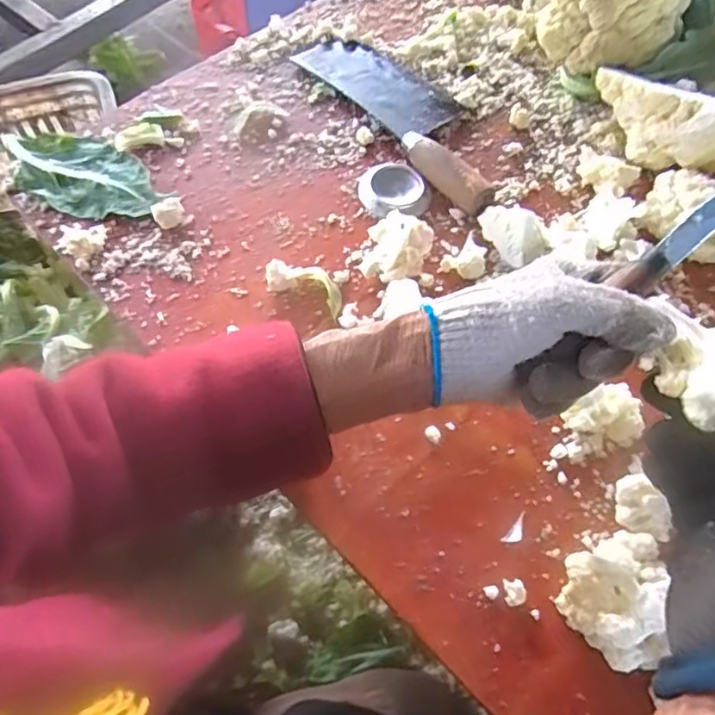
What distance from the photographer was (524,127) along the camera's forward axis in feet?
1.85

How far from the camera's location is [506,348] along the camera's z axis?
1.027ft

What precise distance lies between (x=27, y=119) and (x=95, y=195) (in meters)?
0.29

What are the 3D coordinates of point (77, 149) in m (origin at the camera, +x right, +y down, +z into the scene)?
(-0.248, -0.184, 0.530)

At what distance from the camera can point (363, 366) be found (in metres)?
0.33

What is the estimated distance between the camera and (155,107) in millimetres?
563

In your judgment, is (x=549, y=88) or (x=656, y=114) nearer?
(x=656, y=114)

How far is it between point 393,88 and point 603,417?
362mm

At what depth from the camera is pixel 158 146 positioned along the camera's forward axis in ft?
1.77

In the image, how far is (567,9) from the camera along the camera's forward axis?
0.54 metres

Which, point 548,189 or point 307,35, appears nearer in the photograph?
point 548,189

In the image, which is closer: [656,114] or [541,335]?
[541,335]

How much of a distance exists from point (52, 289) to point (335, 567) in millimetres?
455

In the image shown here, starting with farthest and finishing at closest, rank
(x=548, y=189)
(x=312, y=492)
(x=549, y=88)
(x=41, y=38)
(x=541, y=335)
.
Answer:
(x=41, y=38) > (x=549, y=88) > (x=548, y=189) > (x=312, y=492) > (x=541, y=335)

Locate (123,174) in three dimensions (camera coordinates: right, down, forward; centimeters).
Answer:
(-20.3, -15.9, 52.1)

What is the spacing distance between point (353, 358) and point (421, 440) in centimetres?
11.6

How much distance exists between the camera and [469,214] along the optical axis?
1.652 feet

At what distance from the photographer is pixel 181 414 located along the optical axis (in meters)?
0.31

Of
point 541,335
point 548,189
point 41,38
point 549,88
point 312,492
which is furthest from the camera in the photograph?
point 41,38

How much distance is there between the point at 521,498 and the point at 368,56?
45.1 cm

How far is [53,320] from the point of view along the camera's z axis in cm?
62.9

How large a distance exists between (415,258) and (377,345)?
15.1 cm

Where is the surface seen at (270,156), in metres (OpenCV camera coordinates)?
(-0.077, -0.180, 0.537)
